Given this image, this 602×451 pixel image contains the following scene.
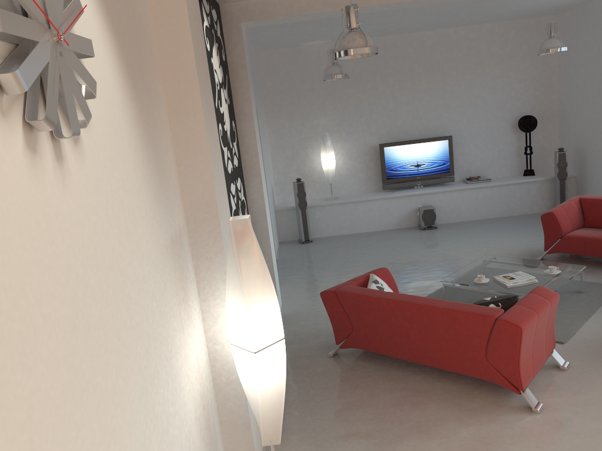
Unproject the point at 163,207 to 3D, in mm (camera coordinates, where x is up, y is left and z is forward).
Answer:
(92, 703, 2669)

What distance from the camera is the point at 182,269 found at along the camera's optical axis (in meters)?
2.89

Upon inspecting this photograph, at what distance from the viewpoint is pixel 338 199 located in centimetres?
978

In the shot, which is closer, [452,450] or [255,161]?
[452,450]

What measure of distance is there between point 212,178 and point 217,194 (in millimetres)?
110

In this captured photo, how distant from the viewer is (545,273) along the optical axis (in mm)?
5652

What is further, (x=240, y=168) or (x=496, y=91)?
(x=496, y=91)

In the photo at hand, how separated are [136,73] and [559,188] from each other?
8.61m

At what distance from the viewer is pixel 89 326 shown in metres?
1.70

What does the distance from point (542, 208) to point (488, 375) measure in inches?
261

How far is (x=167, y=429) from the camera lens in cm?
235

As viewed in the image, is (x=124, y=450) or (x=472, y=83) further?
(x=472, y=83)

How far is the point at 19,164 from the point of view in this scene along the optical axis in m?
1.40

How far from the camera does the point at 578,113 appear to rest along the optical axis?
359 inches

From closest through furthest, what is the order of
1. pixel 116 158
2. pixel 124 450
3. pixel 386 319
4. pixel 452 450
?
pixel 124 450
pixel 116 158
pixel 452 450
pixel 386 319

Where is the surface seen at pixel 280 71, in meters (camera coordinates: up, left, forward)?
(2.88, 0.38, 9.72)

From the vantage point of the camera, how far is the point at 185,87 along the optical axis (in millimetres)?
2919

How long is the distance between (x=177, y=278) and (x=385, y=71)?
7.94 meters

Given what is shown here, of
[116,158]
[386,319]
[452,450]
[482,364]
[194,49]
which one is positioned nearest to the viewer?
[116,158]

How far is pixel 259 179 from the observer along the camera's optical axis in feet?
19.2

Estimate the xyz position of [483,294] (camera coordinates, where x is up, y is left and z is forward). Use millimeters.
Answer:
(-799, -2112, 6032)

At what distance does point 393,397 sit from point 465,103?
7.14m

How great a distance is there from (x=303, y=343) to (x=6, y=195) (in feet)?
14.1
